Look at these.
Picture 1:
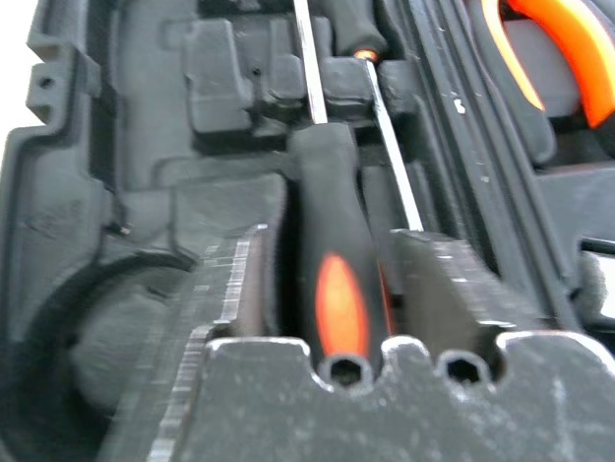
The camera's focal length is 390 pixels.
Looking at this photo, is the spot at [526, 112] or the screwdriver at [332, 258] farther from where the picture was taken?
That's the spot at [526, 112].
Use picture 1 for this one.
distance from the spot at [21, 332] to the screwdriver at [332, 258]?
Close to 0.084m.
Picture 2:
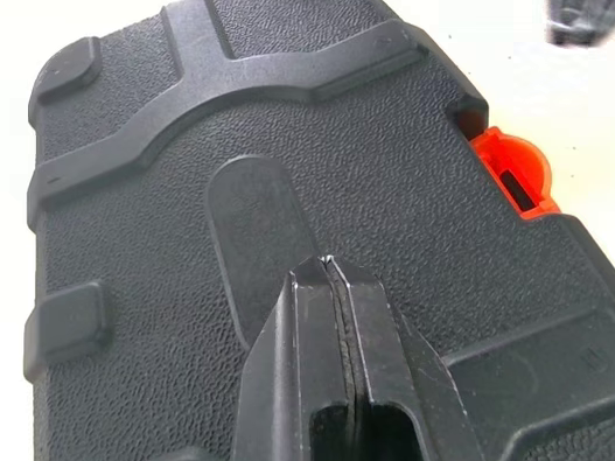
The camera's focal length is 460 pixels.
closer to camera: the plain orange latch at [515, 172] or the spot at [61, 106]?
The plain orange latch at [515, 172].
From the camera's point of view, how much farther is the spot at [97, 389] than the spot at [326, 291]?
Looks like 0.037m.
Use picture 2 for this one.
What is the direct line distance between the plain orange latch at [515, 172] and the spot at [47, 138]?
About 0.155m apart.
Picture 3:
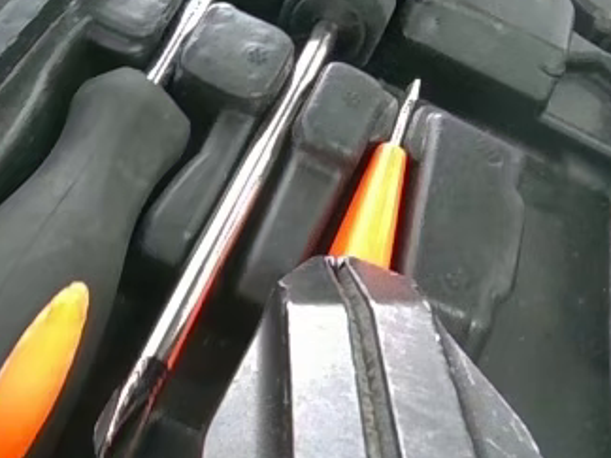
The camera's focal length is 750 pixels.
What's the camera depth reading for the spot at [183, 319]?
Maybe 0.102m.
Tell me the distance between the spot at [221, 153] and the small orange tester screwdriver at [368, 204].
About 0.025m.
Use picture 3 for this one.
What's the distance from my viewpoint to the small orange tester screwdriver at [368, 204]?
Its depth is about 0.121m.
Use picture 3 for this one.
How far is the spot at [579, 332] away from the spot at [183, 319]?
It's about 0.078m.
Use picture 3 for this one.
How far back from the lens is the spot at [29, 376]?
The spot at [29, 376] sits about 0.087m away.
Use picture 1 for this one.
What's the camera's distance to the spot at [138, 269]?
I'd say 0.117m.
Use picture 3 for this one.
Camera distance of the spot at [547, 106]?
The depth is 0.163m.
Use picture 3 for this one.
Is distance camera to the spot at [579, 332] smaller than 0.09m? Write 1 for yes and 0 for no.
0
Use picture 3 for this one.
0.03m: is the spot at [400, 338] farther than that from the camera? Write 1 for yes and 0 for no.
1
